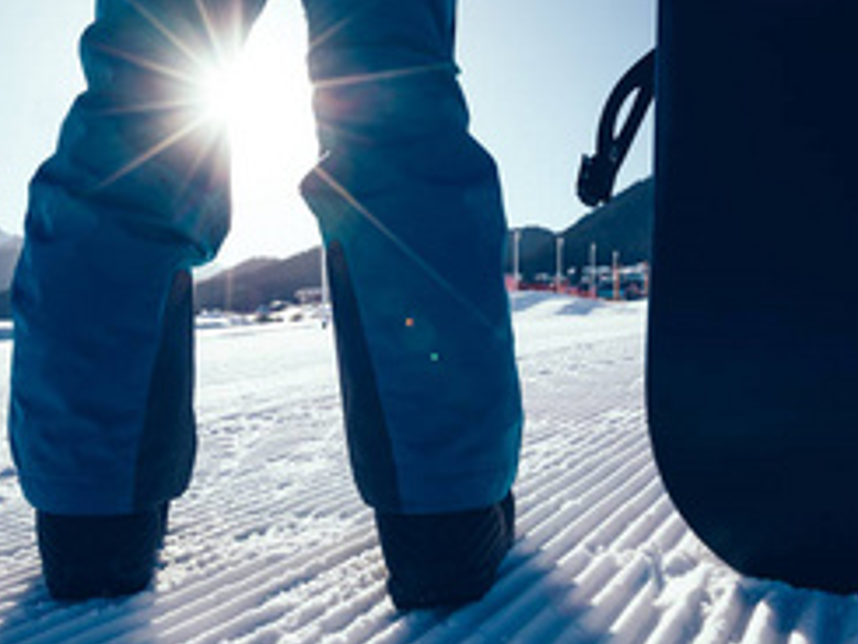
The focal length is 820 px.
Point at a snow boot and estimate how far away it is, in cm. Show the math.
Position in the image: (446, 554)
Opposite edges: (390, 572), (513, 530)
Apparent span = sqrt((513 - 390)**2 + (572 - 530)**2) = 130 px
Real span ~ 11.0 cm
Depth = focal length * real span / apparent span = 820 * 11.0 / 130 = 69.4 cm
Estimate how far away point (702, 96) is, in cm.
69.4
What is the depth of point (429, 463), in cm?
69.6
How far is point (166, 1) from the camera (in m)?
0.71
